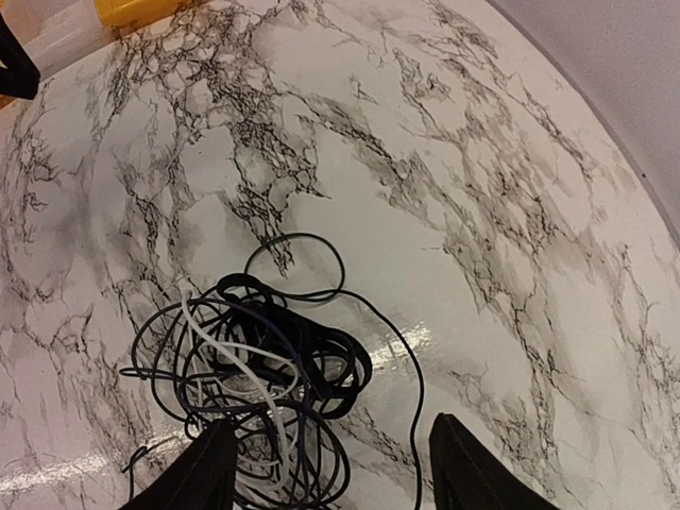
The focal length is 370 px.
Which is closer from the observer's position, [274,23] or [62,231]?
[62,231]

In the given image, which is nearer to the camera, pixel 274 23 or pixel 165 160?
pixel 165 160

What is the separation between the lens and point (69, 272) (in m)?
0.21

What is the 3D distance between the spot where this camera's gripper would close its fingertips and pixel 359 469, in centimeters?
11.0

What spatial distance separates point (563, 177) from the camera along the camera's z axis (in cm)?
24.6

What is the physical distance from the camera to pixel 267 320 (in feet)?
0.59

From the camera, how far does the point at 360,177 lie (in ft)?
0.78

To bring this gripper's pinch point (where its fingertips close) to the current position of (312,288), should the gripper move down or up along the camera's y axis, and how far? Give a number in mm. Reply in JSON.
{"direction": "up", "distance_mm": 31}

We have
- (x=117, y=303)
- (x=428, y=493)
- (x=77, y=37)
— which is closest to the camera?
(x=428, y=493)

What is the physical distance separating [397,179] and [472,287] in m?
0.09

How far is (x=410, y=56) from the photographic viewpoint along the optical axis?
0.925ft

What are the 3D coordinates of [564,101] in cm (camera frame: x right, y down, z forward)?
(21.9, -14.1, 27.5)

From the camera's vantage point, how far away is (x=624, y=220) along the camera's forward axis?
0.772 feet

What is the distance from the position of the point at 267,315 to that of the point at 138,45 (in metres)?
0.31

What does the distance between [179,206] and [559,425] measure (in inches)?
11.36

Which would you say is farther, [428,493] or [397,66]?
[397,66]

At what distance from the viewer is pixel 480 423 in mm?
187

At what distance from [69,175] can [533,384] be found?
0.37 meters

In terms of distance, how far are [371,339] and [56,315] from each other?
0.21m

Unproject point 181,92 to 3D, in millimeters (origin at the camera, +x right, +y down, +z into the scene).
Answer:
(-123, -131, 265)

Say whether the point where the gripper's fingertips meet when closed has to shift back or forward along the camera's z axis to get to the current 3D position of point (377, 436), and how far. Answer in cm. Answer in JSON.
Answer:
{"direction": "forward", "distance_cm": 9.2}

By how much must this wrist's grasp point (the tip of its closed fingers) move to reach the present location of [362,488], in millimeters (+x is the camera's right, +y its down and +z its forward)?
(16, 80, 81)

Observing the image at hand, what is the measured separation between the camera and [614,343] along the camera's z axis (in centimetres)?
20.2

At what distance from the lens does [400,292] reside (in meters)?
0.21

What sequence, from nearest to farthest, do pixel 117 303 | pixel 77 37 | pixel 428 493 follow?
pixel 428 493, pixel 117 303, pixel 77 37

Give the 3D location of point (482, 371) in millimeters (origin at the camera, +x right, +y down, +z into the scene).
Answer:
(90, 71, 198)

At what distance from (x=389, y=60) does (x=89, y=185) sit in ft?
0.86
